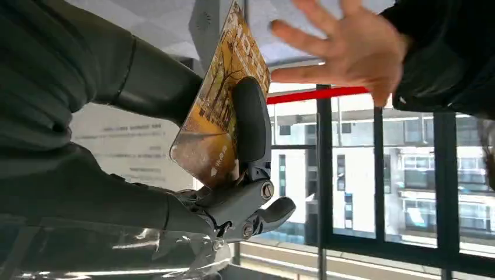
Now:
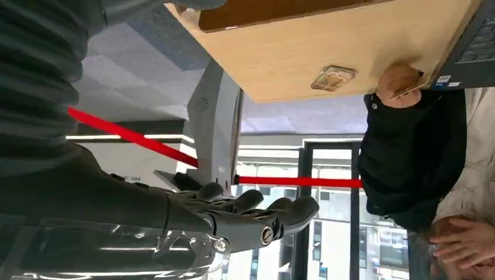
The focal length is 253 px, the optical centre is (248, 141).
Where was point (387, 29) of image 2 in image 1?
out of view
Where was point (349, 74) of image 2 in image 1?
out of view
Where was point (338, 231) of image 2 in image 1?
[362, 163]
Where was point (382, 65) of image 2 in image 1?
out of view
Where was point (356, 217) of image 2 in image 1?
[379, 145]
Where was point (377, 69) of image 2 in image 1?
out of view
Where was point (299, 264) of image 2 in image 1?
[324, 197]
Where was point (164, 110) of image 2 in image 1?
[173, 53]
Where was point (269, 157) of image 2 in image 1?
[286, 93]
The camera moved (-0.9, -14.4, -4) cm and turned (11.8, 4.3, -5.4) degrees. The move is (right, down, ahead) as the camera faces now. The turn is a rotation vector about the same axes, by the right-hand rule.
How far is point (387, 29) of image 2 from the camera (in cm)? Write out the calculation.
Match in image 1: out of view, so can't triangulate
Depth by eye ≈ 37.8 cm
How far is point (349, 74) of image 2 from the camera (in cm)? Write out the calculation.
Match in image 1: out of view, so can't triangulate
Depth by eye ≈ 49.7 cm
